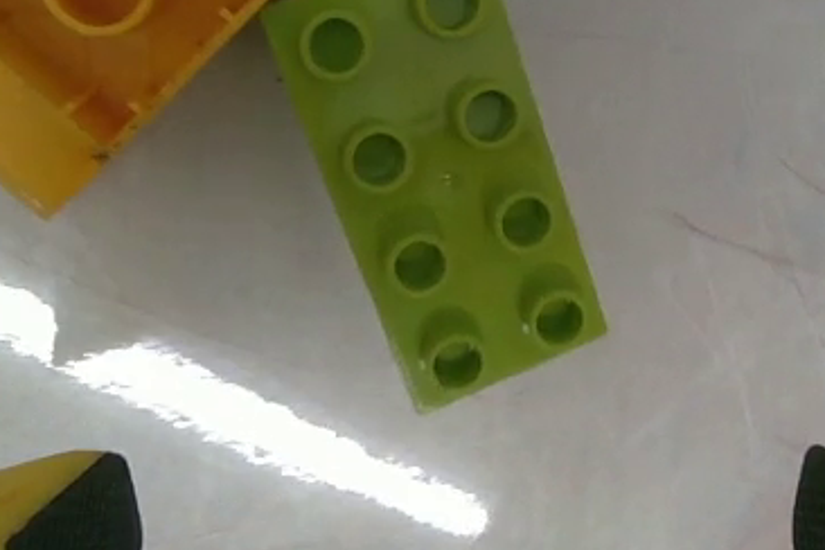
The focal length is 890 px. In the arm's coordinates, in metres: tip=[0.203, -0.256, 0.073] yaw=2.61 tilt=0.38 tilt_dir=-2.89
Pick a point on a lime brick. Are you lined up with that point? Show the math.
Lime brick: pixel (438, 172)
Spot straight below the gripper: (396, 366)
Error right in the picture ≈ 0.007 m
Error up in the picture ≈ 0.027 m
Picture right, in the arm's axes = (cos(yaw), sin(yaw)) = (cos(2.61), sin(2.61)) = (-0.862, 0.507)
Picture up, in the arm's axes = (-sin(yaw), cos(yaw)) = (-0.507, -0.862)
Move = error right × picture right + error up × picture up = 0.007 × (-0.862, 0.507) + 0.027 × (-0.507, -0.862) = (-0.020, -0.020) m
Target = tip + move = (0.203, -0.256) + (-0.020, -0.020) = (0.183, -0.276) m
Length of the move = √((-0.020)² + (-0.020)²) = 0.028 m
Lined up (within 0.02 m)? 0.028 ≥ 0.02, so no
